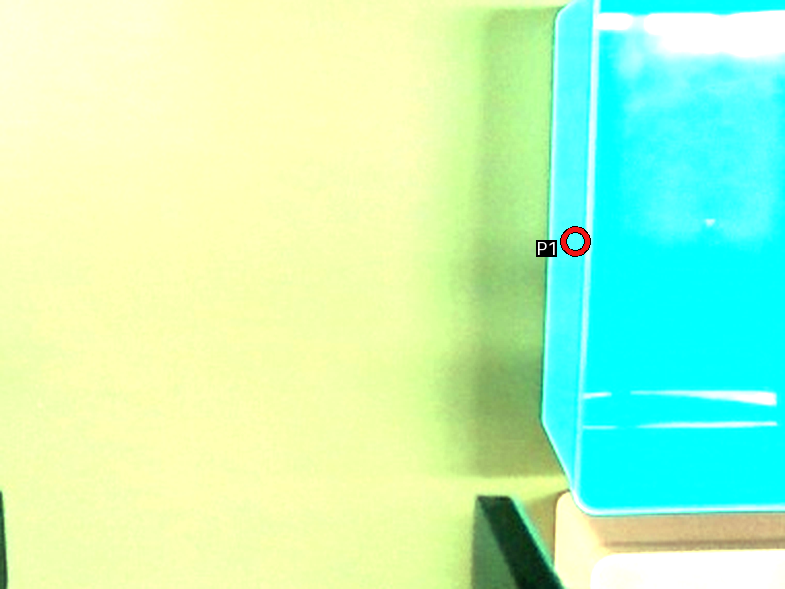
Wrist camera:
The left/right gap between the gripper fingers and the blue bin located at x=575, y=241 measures 18.1 centimeters right.
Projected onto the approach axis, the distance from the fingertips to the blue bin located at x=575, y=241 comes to 32.0 centimeters.
